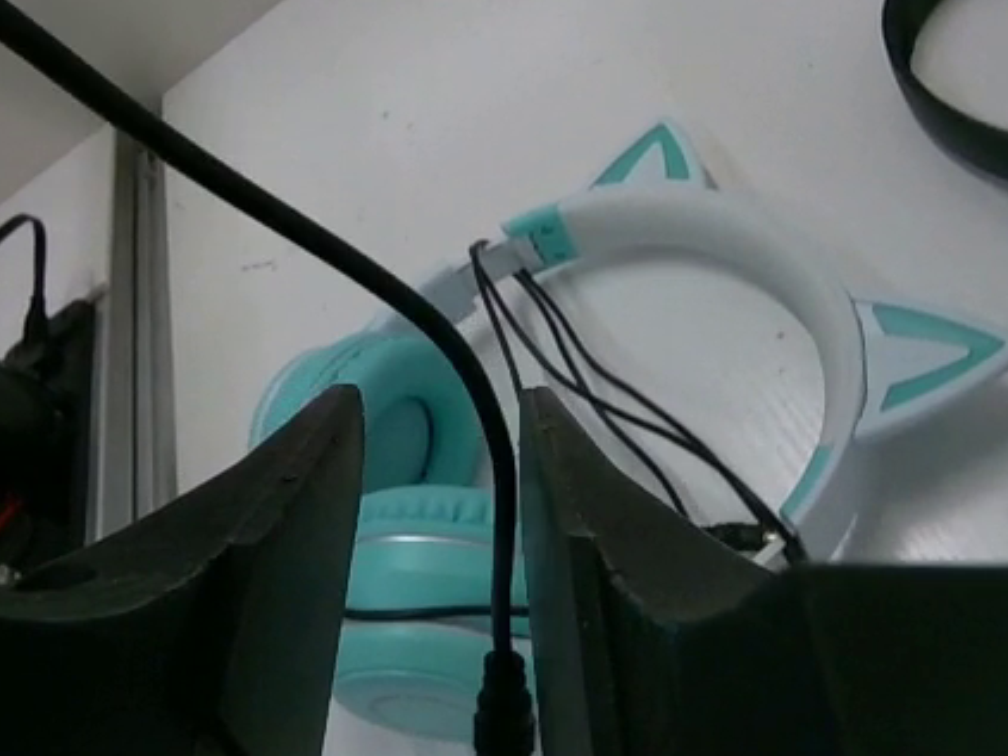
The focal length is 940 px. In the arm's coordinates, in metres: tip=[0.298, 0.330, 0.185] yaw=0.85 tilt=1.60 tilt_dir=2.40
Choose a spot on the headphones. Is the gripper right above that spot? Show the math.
Headphones: at (899, 358)
Spot straight below the gripper: (749, 703)
Error right in the image ≈ 0.066 m
Error up in the image ≈ 0.072 m
Image right, in the arm's axes = (cos(yaw), sin(yaw)) = (cos(0.85), sin(0.85)) = (0.660, 0.751)
Image up, in the arm's axes = (-sin(yaw), cos(yaw)) = (-0.751, 0.660)
Move = error right × image right + error up × image up = 0.066 × (0.660, 0.751) + 0.072 × (-0.751, 0.660) = (-0.011, 0.097) m
New position = tip + move = (0.298, 0.330) + (-0.011, 0.097) = (0.287, 0.427) m
Distance to move = √((-0.011)² + 0.097²) = 0.098 m
Lined up (within 0.02 m)? 0.098 ≥ 0.02, so no
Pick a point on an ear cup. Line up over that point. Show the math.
Ear cup: at (418, 411)
Spot straight below the gripper: (749, 703)
Error right in the image ≈ -0.084 m
Error up in the image ≈ 0.097 m
Image right, in the arm's axes = (cos(yaw), sin(yaw)) = (cos(0.85), sin(0.85)) = (0.660, 0.751)
Image up, in the arm's axes = (-sin(yaw), cos(yaw)) = (-0.751, 0.660)
Move = error right × image right + error up × image up = -0.084 × (0.660, 0.751) + 0.097 × (-0.751, 0.660) = (-0.128, 0.001) m
New position = tip + move = (0.298, 0.330) + (-0.128, 0.001) = (0.170, 0.331) m
Distance to move = √((-0.128)² + 0.001²) = 0.128 m
Lined up already (within 0.02 m)? 0.128 ≥ 0.02, so no
